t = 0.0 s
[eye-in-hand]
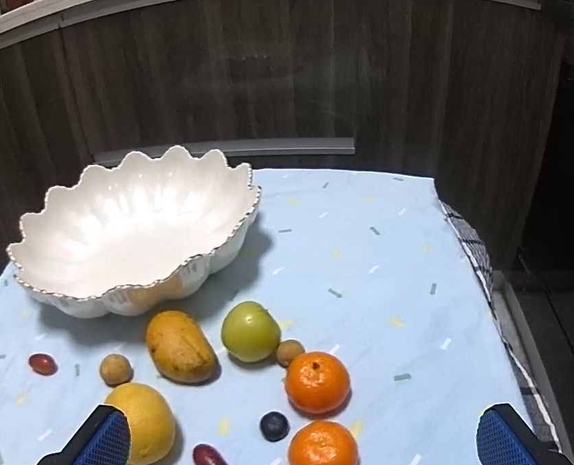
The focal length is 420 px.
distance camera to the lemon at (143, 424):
0.238 m
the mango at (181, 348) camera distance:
0.314 m
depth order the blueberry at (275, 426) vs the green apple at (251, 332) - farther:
the green apple
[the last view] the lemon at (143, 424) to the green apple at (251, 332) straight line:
0.110 m
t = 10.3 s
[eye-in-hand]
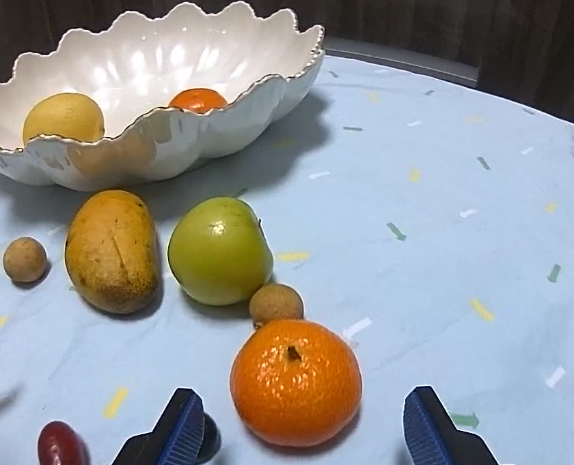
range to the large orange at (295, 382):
0.127 m
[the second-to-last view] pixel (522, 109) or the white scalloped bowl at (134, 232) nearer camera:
the white scalloped bowl at (134, 232)
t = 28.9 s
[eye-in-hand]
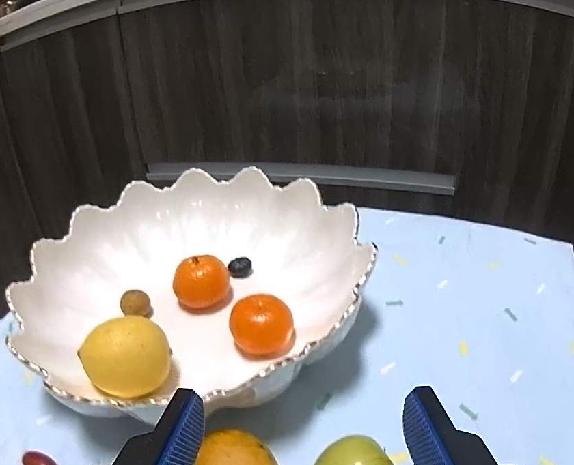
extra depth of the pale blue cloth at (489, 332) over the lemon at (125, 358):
0.063 m
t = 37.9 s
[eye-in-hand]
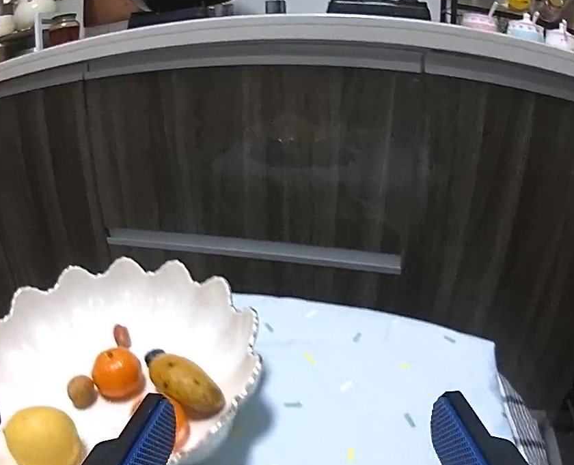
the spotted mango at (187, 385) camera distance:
0.303 m
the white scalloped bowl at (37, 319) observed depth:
0.379 m
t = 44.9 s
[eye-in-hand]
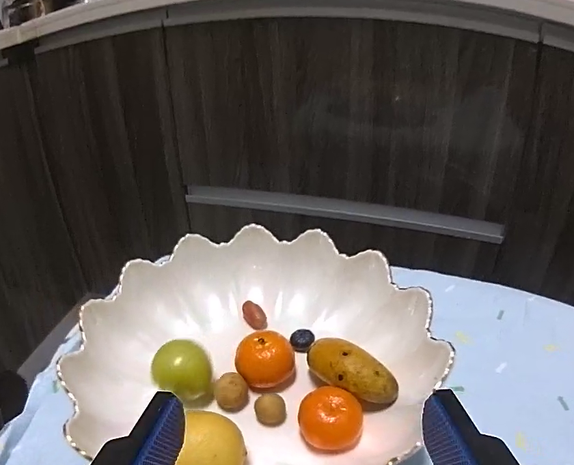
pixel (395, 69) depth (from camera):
0.571 m
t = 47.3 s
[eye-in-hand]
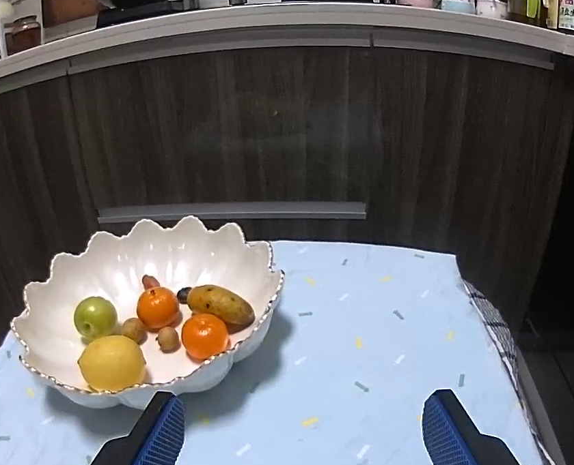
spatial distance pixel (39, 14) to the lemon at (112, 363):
1.377 m
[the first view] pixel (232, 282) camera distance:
0.419 m
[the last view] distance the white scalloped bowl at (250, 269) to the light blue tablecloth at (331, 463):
0.237 m
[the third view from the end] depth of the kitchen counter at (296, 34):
0.566 m
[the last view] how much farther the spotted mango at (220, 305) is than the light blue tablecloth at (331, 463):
0.116 m
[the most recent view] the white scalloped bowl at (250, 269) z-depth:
0.465 m
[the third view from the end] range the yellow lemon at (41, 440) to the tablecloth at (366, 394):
0.276 m
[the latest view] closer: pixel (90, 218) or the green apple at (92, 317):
the green apple at (92, 317)
